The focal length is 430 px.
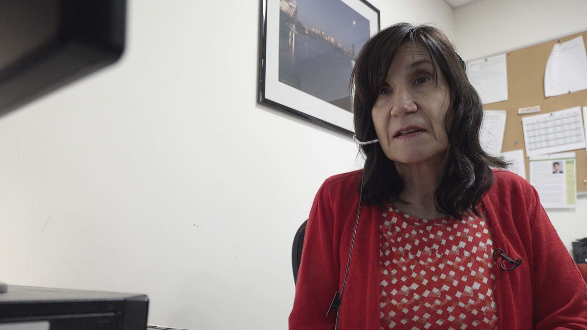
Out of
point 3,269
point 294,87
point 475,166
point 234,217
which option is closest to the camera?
point 3,269

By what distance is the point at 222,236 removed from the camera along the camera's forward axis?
54.0 inches

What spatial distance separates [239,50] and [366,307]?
0.99m

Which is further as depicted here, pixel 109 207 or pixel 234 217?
pixel 234 217

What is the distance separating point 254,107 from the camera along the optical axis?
61.5 inches

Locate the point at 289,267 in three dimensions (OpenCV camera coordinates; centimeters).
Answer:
(-2, 39, 162)

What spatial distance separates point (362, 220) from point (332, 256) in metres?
0.11

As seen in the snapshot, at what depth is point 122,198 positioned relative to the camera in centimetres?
113

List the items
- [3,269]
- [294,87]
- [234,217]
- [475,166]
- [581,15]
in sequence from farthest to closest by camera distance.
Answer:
[581,15], [294,87], [234,217], [475,166], [3,269]

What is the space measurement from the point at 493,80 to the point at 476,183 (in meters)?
2.07

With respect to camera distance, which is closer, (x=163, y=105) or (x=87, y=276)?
(x=87, y=276)

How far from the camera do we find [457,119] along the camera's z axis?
41.1 inches

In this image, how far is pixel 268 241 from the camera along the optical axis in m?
1.54

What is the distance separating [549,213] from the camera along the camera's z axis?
251 cm

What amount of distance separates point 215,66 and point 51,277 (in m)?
0.79

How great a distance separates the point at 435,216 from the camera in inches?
40.8

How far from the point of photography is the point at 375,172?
1.11 m

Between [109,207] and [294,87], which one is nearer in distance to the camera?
[109,207]

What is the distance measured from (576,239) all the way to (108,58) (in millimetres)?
2773

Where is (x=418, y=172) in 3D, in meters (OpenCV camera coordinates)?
(0.32, 0.02, 1.10)

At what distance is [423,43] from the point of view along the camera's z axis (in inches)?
41.2

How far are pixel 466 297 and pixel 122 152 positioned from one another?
2.98ft

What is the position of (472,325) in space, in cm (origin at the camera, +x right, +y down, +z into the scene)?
(37, 33, 89)
